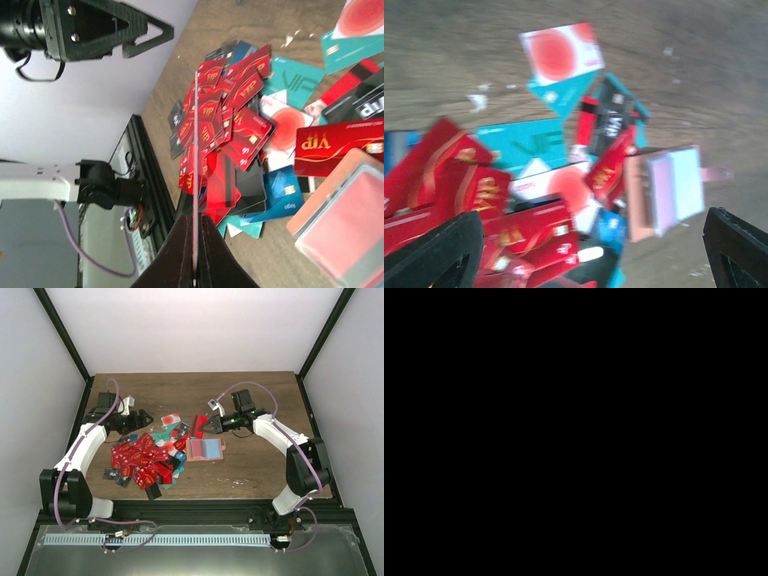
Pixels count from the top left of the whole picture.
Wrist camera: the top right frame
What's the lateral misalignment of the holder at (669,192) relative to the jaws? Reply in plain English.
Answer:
Should be 4.0 inches to the right.
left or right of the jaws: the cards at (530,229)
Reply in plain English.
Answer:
Should be left.
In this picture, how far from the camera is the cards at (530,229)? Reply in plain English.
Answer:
The camera is 9.2 inches from the cards at (530,229).
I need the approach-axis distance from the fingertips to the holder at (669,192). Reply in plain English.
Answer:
About 8.0 inches along the axis.
